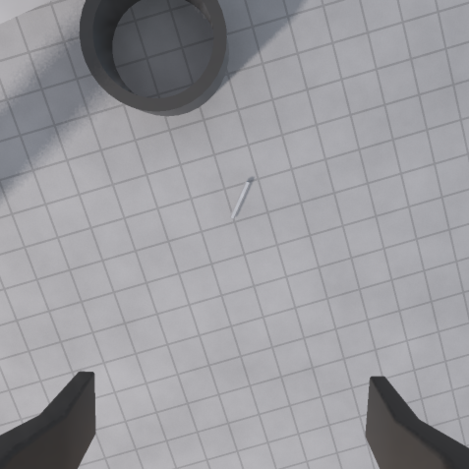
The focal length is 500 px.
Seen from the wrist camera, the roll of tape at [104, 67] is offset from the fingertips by 3 in to the left.
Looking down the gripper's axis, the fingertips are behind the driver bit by 10 in.
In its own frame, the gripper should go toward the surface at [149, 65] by 2 in to the left and 5 in up.
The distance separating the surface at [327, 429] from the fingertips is 12 in.
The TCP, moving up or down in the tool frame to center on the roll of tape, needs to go 5 in up.
